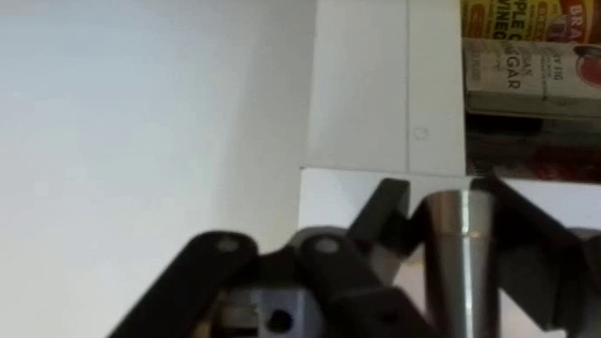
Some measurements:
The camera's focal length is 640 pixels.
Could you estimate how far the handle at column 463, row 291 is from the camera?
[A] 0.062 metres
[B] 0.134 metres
B
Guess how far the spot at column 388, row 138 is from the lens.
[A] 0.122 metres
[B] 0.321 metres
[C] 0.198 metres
C
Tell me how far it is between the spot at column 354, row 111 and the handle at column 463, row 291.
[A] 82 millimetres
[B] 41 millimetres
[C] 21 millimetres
A
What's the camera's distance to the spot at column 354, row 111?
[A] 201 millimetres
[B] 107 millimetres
A
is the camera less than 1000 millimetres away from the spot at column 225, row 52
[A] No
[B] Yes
B
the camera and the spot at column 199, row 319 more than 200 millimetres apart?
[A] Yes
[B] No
B
